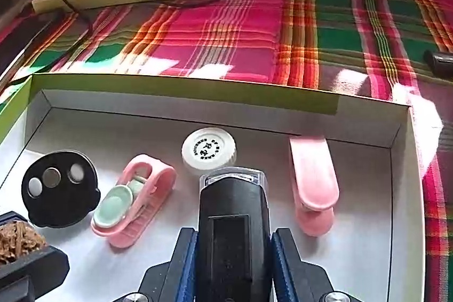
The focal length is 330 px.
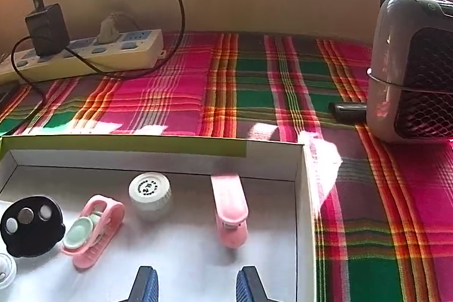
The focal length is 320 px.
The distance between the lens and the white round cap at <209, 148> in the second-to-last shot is 161 millimetres.
